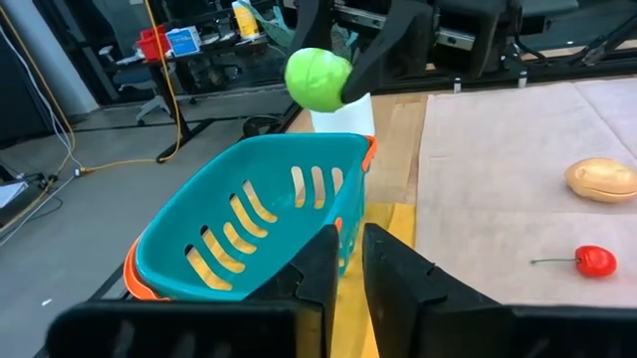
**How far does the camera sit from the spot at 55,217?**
It's 2264 mm away.

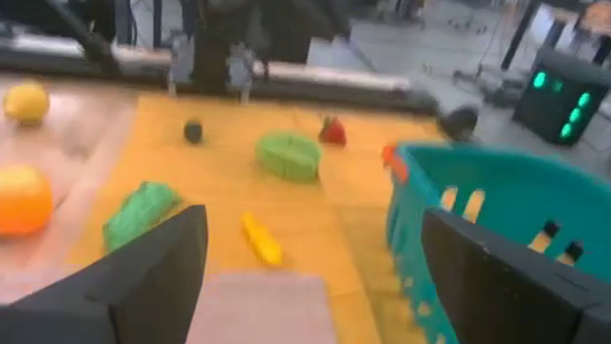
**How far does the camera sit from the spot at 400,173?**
It's 303 mm away.

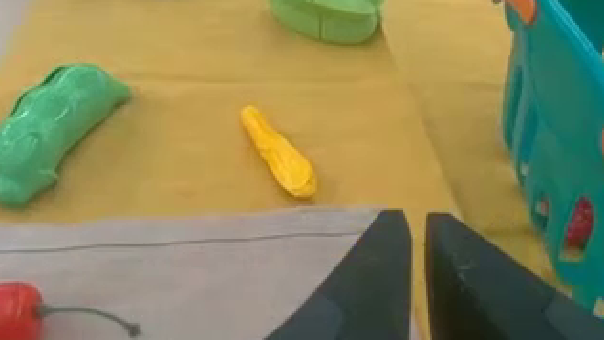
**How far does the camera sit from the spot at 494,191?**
It's 282 mm away.

